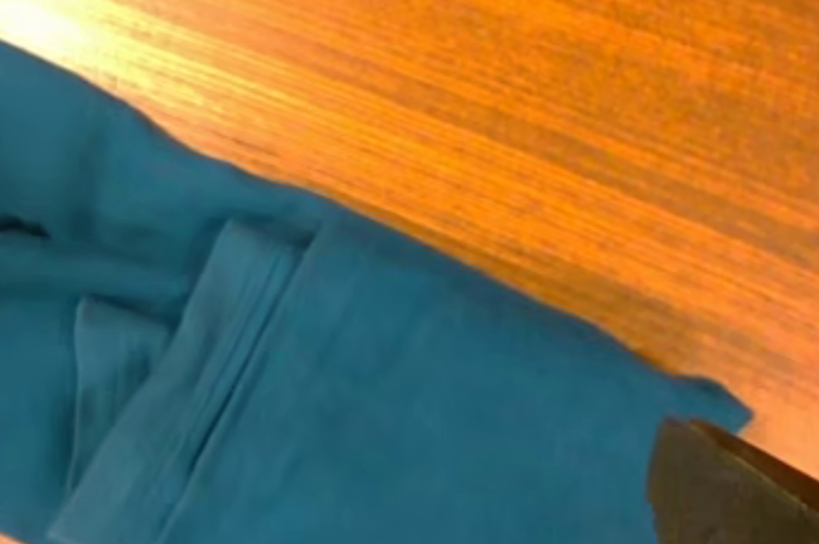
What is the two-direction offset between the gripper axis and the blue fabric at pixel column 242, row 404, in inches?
0.9 to the left / 4.9 down
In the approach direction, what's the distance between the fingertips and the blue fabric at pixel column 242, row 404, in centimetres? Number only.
14.8
